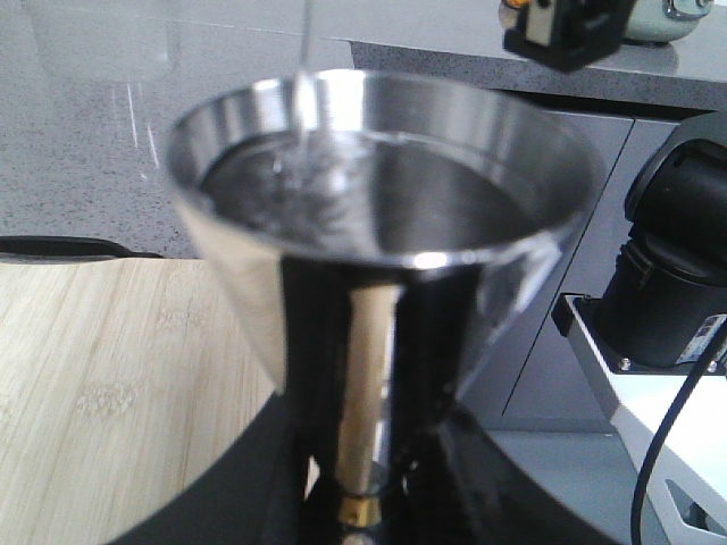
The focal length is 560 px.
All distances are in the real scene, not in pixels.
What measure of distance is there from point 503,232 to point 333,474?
2.10 inches

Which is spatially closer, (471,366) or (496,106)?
(471,366)

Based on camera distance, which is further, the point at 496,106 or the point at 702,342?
the point at 702,342

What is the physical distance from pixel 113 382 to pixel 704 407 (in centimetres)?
40.3

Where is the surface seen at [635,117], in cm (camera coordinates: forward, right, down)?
(79.4, 38.1, -18.6)

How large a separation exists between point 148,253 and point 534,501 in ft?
0.899

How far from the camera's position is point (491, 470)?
0.071 meters

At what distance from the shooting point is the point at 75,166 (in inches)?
14.35

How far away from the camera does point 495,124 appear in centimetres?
10.5

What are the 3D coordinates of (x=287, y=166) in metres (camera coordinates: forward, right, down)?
(0.108, -0.015, -0.016)

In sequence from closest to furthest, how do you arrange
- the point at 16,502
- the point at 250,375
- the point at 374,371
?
the point at 374,371
the point at 16,502
the point at 250,375

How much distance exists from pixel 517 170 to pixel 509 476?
0.056m

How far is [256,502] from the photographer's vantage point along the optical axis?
0.206 ft

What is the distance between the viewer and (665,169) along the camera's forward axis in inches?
14.74

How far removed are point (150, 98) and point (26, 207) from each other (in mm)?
173

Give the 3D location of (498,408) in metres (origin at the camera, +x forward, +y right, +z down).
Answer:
(1.224, 0.291, 0.345)

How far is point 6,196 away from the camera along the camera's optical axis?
328 mm

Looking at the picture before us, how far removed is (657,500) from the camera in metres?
0.410

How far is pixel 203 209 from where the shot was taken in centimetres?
6.9

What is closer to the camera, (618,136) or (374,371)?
(374,371)

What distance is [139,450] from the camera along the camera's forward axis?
19.1 centimetres

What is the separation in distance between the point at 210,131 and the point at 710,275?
375 millimetres

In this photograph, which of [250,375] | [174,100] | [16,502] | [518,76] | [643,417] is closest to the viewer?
[16,502]
